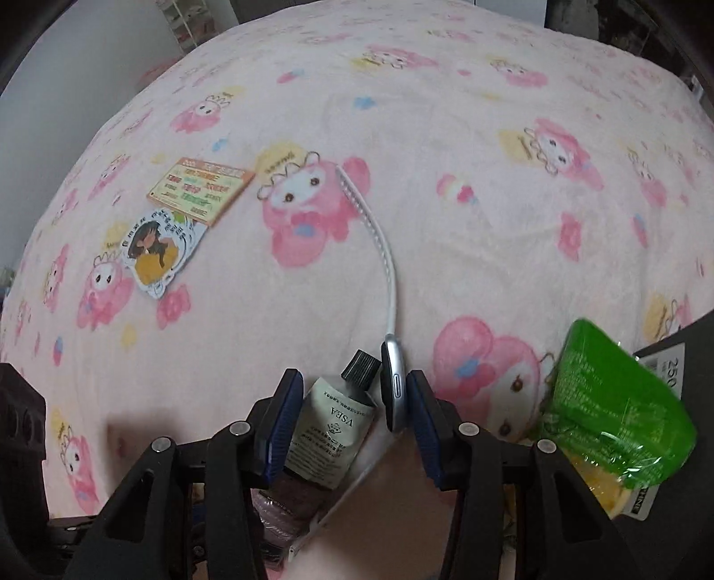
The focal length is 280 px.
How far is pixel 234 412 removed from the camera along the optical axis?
4.92 inches

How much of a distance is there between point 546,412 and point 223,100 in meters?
0.397

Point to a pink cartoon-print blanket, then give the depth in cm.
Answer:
(446, 134), 16.3 cm

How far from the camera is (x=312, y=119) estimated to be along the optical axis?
185 mm

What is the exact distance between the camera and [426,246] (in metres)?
0.139

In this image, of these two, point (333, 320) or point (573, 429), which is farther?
point (333, 320)

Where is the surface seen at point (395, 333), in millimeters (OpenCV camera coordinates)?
(20, 13, 127)

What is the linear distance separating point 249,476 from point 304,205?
5.69 inches

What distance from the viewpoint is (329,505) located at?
10.5 centimetres

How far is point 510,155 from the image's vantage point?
152 millimetres

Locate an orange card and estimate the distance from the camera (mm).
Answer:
[201, 190], 179 mm

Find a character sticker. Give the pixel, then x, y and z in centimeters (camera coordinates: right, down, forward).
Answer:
[161, 250], at (-14.1, -4.0, 16.4)

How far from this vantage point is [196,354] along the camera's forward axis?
13.7cm

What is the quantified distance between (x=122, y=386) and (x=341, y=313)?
16.1 cm

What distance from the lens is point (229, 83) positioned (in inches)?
9.64

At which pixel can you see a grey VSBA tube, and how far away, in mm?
(330, 433), 109 mm

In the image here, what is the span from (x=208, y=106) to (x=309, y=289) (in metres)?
0.288

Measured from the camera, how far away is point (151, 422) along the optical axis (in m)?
0.125

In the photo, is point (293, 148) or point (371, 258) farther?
point (293, 148)

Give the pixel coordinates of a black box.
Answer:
(699, 353)

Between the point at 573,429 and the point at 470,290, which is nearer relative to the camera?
the point at 573,429

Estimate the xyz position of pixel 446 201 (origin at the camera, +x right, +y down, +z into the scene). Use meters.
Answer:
(0.054, -0.060, 0.146)
